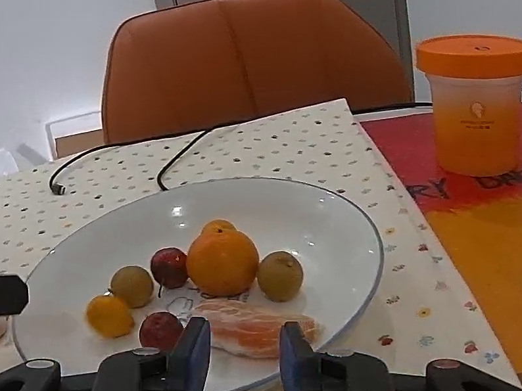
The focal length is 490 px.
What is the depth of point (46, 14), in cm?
160.7
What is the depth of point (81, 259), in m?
0.31
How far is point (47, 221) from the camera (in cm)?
44.8
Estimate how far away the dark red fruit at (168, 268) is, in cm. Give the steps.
Physical span ~ 2.5 cm
Opposite edges: (168, 248), (168, 288)
Apparent span = 288 - 248 = 40 px
Distance from the camera = focal length * physical span / apparent span = 490 * 2.5 / 40 = 30.6 cm
